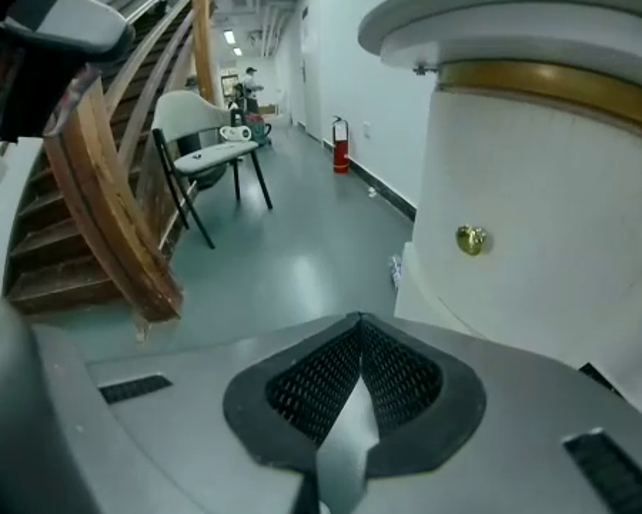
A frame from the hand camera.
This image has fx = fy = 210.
The surface at (247, 139) is it farther from camera than the chair at (209, 157)?
(A) No
(B) Yes
-> B
What is the distance between the camera and the surface at (228, 324)?
(A) 137 centimeters
(B) 79 centimeters
-> B
Guess how far the surface at (251, 34) is from the lens.
(A) 310 centimeters
(B) 1645 centimeters
(C) 541 centimeters
(D) 944 centimeters
-> A
Estimate the depth separation of the surface at (260, 129) relative to the surface at (270, 226).
(A) 235 centimeters
(B) 64 centimeters
(C) 123 centimeters
-> C
Let me know the depth of the surface at (403, 243).
(A) 196 centimeters
(B) 384 centimeters
(C) 100 centimeters
-> C
